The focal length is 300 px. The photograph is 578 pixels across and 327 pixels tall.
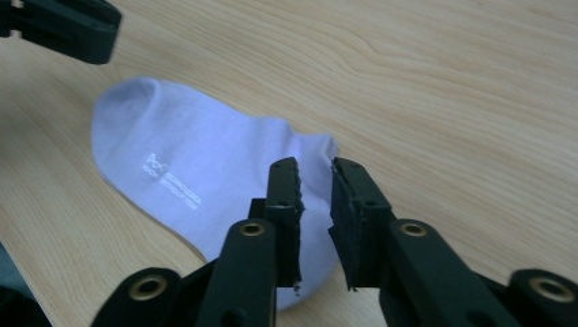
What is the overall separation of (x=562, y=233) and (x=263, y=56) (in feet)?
0.69

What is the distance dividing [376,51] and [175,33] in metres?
0.17

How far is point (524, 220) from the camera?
0.465ft

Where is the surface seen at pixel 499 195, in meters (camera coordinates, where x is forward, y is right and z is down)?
(0.150, 0.107, 0.016)

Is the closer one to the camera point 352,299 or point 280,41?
point 352,299

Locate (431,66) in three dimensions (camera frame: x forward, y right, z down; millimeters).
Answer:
(206, 100, -68)

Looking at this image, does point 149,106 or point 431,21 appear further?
point 431,21

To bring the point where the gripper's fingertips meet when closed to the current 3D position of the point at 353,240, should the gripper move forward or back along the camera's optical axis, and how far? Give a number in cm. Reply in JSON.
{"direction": "back", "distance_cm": 3.3}

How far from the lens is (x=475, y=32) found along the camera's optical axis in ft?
0.72

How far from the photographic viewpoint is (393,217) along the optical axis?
0.07 meters

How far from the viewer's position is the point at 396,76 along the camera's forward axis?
0.20 m

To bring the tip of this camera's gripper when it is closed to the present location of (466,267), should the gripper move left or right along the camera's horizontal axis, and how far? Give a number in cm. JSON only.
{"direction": "right", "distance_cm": 2.5}

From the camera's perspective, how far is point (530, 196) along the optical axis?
148 mm

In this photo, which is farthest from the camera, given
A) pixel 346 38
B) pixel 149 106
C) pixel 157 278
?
pixel 346 38

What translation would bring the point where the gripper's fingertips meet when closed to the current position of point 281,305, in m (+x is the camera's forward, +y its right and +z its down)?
(0.018, -0.012, 0.057)

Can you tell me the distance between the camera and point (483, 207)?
0.483 ft

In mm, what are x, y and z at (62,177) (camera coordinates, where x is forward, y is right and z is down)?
(185, -143, 9)

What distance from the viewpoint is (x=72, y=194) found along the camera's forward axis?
6.99 inches

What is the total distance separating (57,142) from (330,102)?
18.9 centimetres

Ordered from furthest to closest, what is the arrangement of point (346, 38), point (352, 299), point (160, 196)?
point (346, 38) → point (160, 196) → point (352, 299)

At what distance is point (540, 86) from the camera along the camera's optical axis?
0.609 feet

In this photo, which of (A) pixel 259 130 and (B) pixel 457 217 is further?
(A) pixel 259 130

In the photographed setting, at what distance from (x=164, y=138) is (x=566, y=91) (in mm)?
253

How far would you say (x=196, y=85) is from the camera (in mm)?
220

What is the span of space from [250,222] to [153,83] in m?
0.18

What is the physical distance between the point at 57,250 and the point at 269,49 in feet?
0.62

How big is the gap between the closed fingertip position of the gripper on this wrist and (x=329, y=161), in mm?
43
